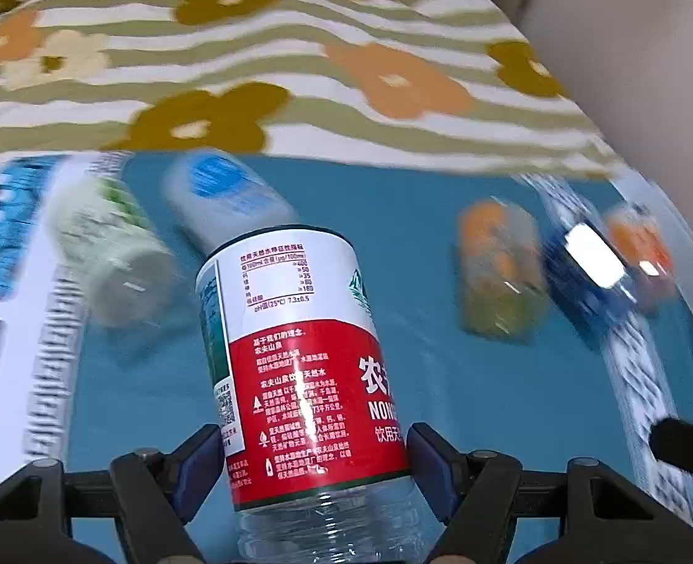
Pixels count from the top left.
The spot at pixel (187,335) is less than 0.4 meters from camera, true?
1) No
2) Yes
2)
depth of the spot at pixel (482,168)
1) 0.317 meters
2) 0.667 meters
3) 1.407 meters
2)
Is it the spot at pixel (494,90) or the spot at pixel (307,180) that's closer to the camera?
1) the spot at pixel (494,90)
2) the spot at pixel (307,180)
2)
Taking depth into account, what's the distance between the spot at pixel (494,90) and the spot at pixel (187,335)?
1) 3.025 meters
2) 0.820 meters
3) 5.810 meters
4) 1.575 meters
2)
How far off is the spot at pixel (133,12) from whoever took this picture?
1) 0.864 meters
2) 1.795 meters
1)
